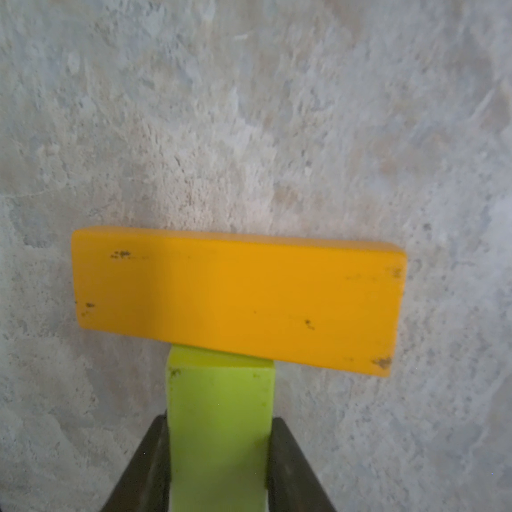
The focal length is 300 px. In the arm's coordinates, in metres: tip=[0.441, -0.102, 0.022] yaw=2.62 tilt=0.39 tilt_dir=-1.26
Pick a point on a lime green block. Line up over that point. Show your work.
Lime green block: pixel (219, 384)
Spot straight below the gripper: (224, 428)
Error right in the image ≈ 0.004 m
Error up in the image ≈ 0.023 m
Image right, in the arm's axes = (cos(yaw), sin(yaw)) = (cos(2.62), sin(2.62)) = (-0.867, 0.498)
Image up, in the arm's axes = (-sin(yaw), cos(yaw)) = (-0.498, -0.867)
Move = error right × image right + error up × image up = 0.004 × (-0.867, 0.498) + 0.023 × (-0.498, -0.867) = (-0.015, -0.018) m
Goal = tip + move = (0.441, -0.102) + (-0.015, -0.018) = (0.426, -0.120) m
Length of the move = √((-0.015)² + (-0.018)²) = 0.023 m
Lined up before moving (within 0.02 m)? 0.023 ≥ 0.02, so no
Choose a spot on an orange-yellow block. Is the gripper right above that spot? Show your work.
Orange-yellow block: pixel (293, 299)
Spot straight below the gripper: (224, 428)
Error right in the image ≈ 0.021 m
Error up in the image ≈ 0.044 m
Image right, in the arm's axes = (cos(yaw), sin(yaw)) = (cos(2.62), sin(2.62)) = (-0.867, 0.498)
Image up, in the arm's axes = (-sin(yaw), cos(yaw)) = (-0.498, -0.867)
Move = error right × image right + error up × image up = 0.021 × (-0.867, 0.498) + 0.044 × (-0.498, -0.867) = (-0.040, -0.028) m
Goal = tip + move = (0.441, -0.102) + (-0.040, -0.028) = (0.401, -0.130) m
Length of the move = √((-0.040)² + (-0.028)²) = 0.049 m
Lined up (within 0.02 m)? 0.049 ≥ 0.02, so no
